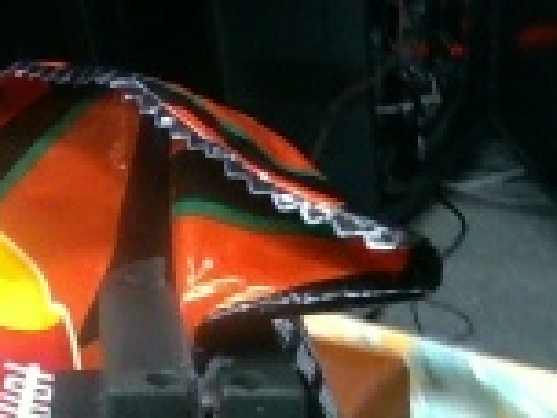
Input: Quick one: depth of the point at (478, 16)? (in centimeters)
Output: 214 cm.
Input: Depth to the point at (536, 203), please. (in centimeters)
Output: Around 205 cm.
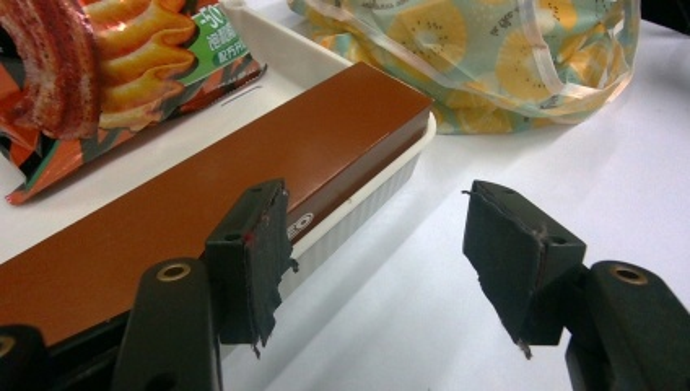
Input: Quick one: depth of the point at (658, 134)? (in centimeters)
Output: 27 cm.
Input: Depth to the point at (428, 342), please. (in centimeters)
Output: Around 16 cm.
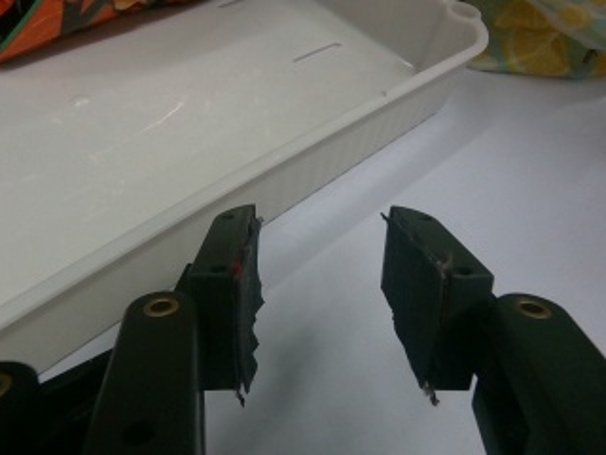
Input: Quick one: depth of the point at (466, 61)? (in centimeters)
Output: 17 cm.
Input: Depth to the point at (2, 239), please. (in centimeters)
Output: Around 13 cm.
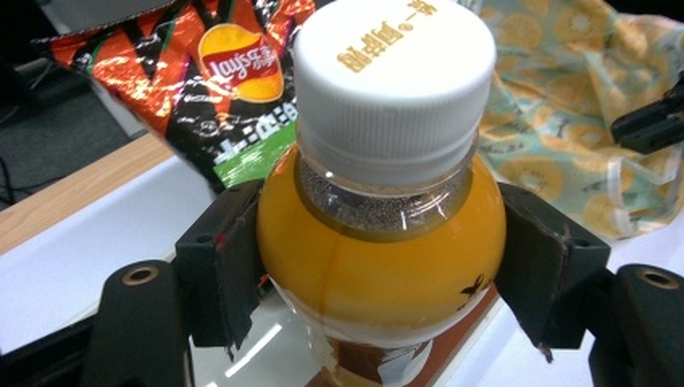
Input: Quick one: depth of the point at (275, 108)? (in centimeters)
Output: 22 cm.
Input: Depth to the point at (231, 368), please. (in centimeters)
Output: Around 25 cm.
